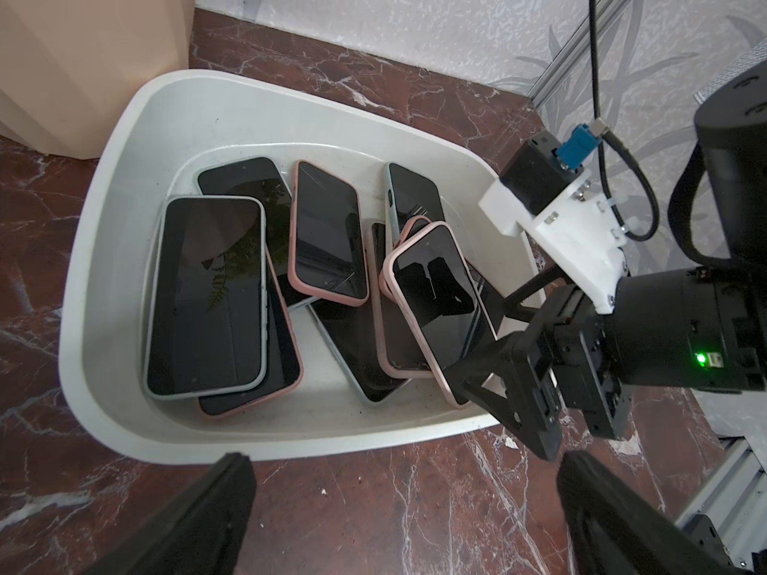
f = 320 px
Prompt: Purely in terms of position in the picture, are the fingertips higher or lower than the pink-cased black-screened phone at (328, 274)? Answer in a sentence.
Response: In the picture, the fingertips appear lower than the pink-cased black-screened phone at (328, 274).

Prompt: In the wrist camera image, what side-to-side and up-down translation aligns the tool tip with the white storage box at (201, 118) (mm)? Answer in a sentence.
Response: To center the white storage box on the tool axis, the gripper moves 179mm left and 83mm up.

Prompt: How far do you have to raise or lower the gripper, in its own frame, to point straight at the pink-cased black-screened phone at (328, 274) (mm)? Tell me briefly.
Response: It's 29mm down.

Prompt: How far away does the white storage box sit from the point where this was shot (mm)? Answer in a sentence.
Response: Along the camera's viewing axis, the white storage box is 282mm out.

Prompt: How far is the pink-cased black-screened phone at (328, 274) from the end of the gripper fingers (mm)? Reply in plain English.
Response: Straight-line range from the fingertips to the pink-cased black-screened phone at (328, 274): 202mm.

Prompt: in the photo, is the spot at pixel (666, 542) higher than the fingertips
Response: No.

